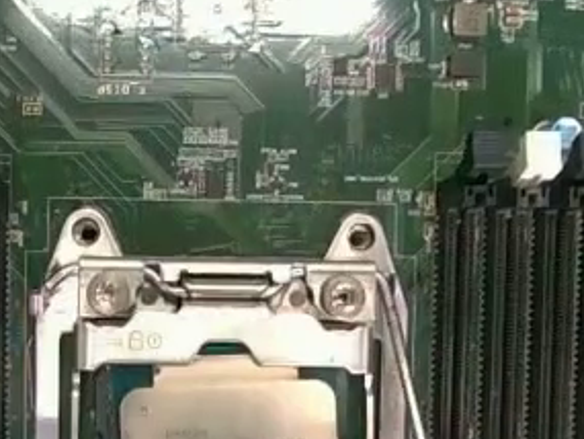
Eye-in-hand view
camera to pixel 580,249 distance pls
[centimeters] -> 17.6 centimeters.
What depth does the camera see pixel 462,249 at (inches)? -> It's roughly 6.8 inches from the lens.
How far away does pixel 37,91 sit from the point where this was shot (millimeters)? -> 164 millimeters, roughly.
